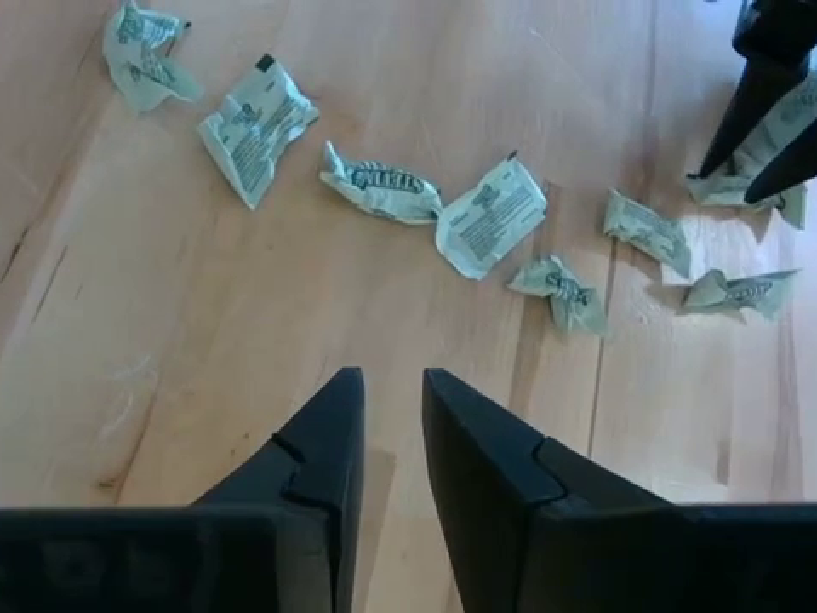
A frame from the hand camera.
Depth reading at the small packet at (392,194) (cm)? 21.2 centimetres
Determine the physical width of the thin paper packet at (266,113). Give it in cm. 2.8 centimetres
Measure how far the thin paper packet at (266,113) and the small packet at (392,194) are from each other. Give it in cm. 5.5 centimetres
